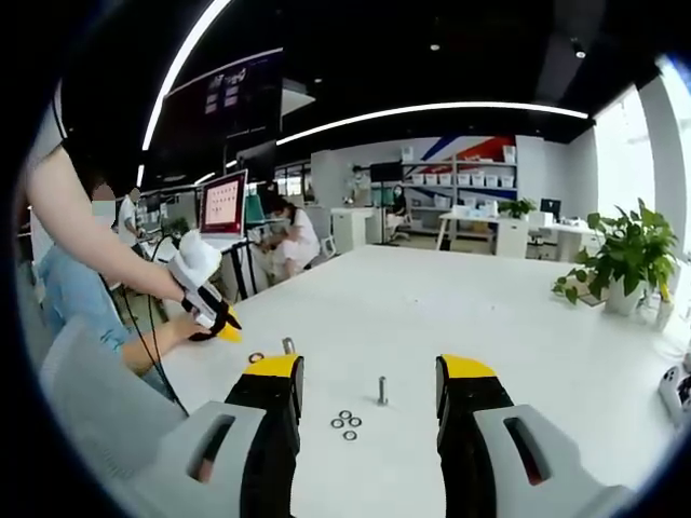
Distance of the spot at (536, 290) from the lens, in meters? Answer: 0.623 m
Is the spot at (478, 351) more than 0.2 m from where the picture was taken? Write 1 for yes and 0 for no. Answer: 1
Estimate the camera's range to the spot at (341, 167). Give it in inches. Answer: 242.6 in
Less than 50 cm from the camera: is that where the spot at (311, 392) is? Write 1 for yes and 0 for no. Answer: 1
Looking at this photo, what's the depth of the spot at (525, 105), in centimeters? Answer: 234.4 cm
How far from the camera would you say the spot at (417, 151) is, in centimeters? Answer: 531.7 cm
